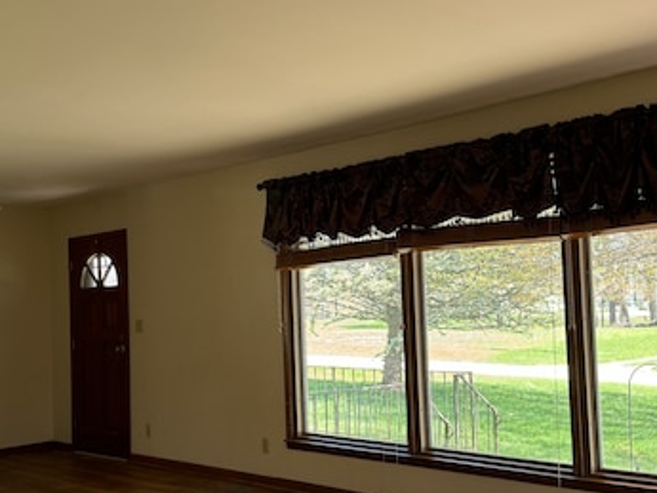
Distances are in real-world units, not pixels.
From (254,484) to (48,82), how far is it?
346 centimetres

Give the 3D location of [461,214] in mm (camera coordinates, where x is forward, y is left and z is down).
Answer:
(4758, -778, -186)

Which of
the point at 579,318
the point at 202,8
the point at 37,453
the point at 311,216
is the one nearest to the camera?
the point at 202,8

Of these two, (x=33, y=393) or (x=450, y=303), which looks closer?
(x=450, y=303)

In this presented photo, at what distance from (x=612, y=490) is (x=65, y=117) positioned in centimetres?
357

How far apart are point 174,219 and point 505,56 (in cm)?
374

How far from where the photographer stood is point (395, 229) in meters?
5.15

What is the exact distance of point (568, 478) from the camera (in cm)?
437

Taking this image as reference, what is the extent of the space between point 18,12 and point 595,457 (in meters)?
3.52

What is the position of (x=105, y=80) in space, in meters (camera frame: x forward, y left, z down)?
(3.85, 1.07, -0.79)

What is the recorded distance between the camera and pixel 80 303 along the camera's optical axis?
7835 millimetres

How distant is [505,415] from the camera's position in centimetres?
474

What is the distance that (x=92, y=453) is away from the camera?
24.9ft

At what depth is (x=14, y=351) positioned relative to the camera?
7.93m

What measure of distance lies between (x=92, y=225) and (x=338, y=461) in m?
3.63

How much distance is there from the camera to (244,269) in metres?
6.17

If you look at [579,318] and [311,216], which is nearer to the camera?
[579,318]

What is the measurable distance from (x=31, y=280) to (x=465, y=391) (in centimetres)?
504

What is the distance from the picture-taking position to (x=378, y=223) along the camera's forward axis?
519 centimetres

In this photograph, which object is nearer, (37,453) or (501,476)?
(501,476)

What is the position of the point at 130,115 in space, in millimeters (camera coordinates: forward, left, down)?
(4520, 1115, -736)

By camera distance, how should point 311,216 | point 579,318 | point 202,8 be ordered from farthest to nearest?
point 311,216
point 579,318
point 202,8

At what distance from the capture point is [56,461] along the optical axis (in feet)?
24.0
